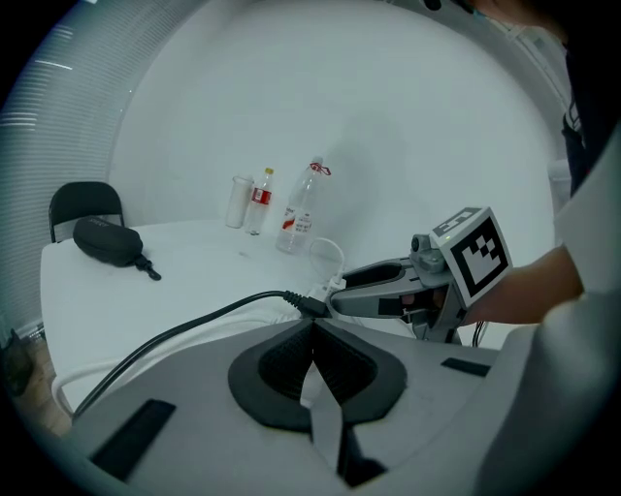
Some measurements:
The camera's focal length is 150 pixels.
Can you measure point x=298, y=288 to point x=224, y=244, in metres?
about 0.235m
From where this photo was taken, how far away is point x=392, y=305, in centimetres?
about 13.2cm
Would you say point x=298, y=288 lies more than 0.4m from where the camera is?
no
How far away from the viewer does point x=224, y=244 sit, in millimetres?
about 362mm
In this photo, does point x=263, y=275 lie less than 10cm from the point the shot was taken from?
no
